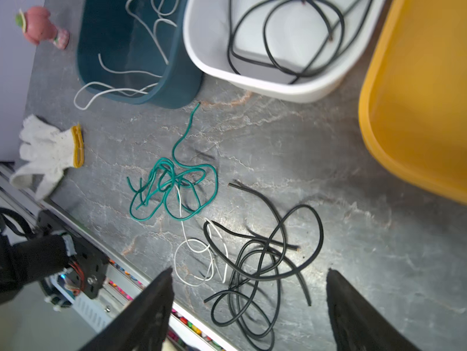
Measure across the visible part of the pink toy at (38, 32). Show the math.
Physical span ≈ 4.9 cm
Opposite edges: (29, 41), (50, 21)
Span in the image = sqrt((50 - 29)^2 + (41 - 21)^2) = 29 px
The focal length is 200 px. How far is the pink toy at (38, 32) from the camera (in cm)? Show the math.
Depth = focal length * physical span / span in the image = 200 * 4.9 / 29 = 33.8 cm
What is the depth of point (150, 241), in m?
0.287
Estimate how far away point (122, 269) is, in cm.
31.5
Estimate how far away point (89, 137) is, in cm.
34.2
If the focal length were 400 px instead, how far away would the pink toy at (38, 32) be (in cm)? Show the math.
Depth = focal length * physical span / span in the image = 400 * 4.9 / 29 = 67.6 cm
